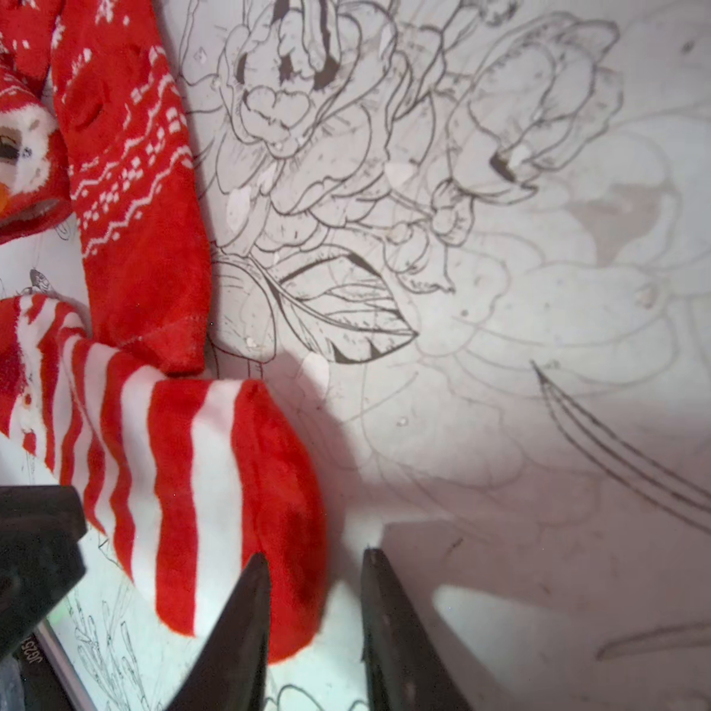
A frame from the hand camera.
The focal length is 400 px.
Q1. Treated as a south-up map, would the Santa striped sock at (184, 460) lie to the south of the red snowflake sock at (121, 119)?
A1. no

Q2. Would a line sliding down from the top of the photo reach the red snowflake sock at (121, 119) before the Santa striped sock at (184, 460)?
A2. yes

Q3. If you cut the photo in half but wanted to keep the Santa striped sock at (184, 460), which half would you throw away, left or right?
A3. right

